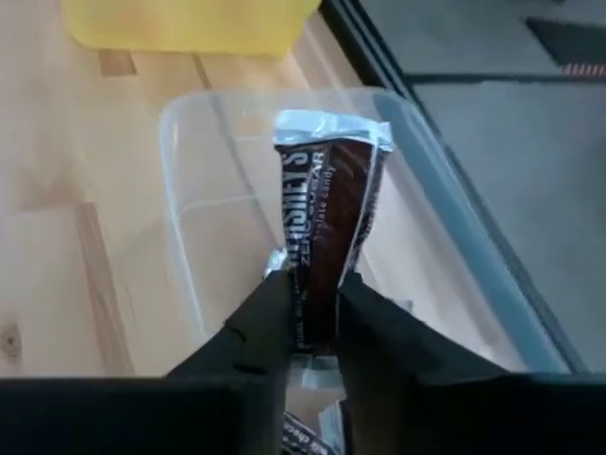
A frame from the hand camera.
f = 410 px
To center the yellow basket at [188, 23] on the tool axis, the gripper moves 8 centimeters left and 9 centimeters up.
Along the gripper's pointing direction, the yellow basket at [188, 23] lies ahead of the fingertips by 22 centimeters.
